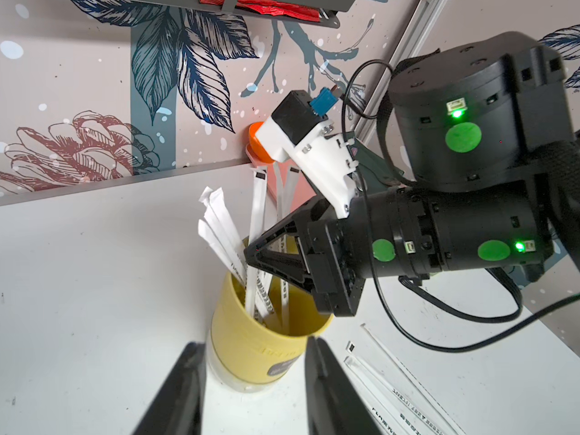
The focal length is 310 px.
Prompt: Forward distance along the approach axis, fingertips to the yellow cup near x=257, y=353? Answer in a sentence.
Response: The forward distance from the fingertips along the approach axis to the yellow cup near x=257, y=353 is 131 millimeters.

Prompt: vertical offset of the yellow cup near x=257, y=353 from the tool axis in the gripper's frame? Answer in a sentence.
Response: The up/down offset of the yellow cup near x=257, y=353 from the tool axis, in the gripper frame, is 189 millimeters down.

